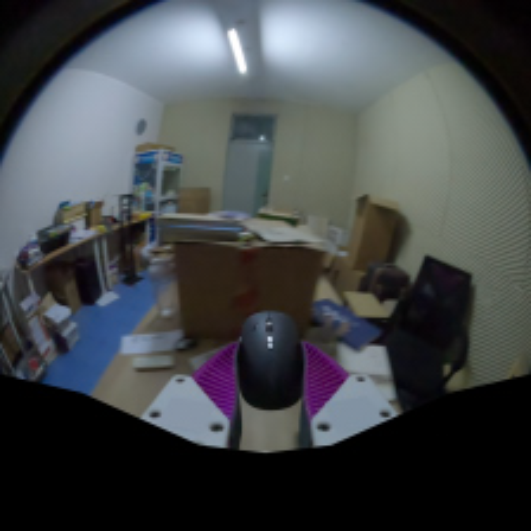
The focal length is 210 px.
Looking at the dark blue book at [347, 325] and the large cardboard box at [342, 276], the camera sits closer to the dark blue book.
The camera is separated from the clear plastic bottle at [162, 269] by 60.4 cm.
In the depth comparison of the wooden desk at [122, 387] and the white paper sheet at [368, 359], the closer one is the wooden desk.
